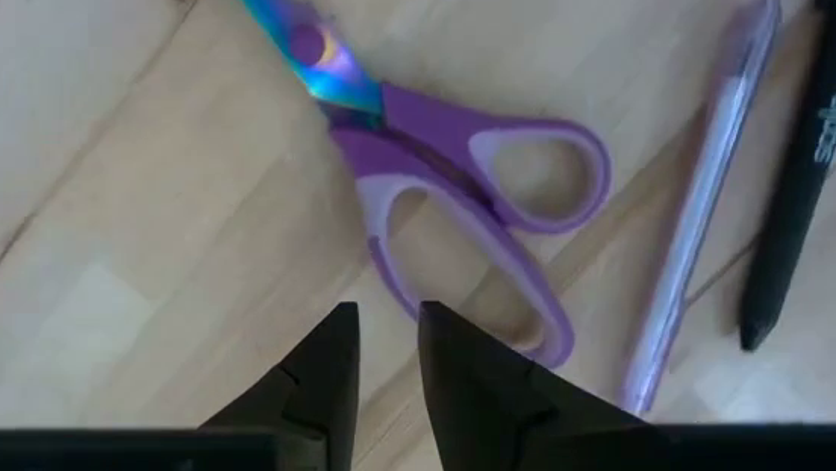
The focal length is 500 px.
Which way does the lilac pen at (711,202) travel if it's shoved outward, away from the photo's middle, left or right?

Right.

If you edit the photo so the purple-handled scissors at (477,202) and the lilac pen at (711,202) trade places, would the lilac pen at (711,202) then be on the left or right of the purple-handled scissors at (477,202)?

Left.

